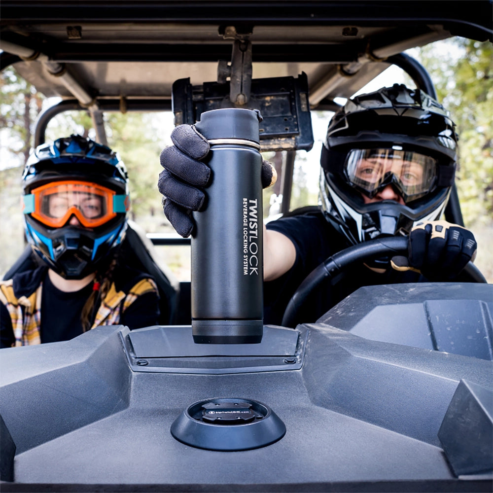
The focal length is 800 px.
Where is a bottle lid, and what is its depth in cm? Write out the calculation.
Position in the image: (230, 124)
Opposite edges: (195, 123), (258, 124)
Span in the image = √((258 − 195)² + (124 − 123)²) = 63 px
True span ≈ 7.0 cm
Distance from the camera = focal length × true span ÷ span in the image = 800 × 7.0 ÷ 63 = 88.9 cm
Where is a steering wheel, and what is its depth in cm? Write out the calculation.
Position in the image: (349, 260)
Opposite edges: (291, 297), (472, 263)
Span in the image = √((472 − 291)² + (297 − 263)²) = 184 px
True span ≈ 29.9 cm
Distance from the camera = focal length × true span ÷ span in the image = 800 × 29.9 ÷ 184 = 130.0 cm
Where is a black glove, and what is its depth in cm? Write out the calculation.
Position in the image: (190, 177)
Opposite edges: (169, 220), (206, 139)
Span in the image = √((206 − 169)² + (220 − 139)²) = 89 px
True span ≈ 10.1 cm
Distance from the camera = focal length × true span ÷ span in the image = 800 × 10.1 ÷ 89 = 90.8 cm
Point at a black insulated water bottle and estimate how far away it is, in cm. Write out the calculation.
Position in the image: (228, 234)
Opposite edges: (225, 342), (234, 110)
Span in the image = √((234 − 225)² + (342 − 110)²) = 232 px
True span ≈ 25.8 cm
Distance from the camera = focal length × true span ÷ span in the image = 800 × 25.8 ÷ 232 = 89.0 cm
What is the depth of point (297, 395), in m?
0.94
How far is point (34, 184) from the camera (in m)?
1.80
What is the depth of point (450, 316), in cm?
105.0
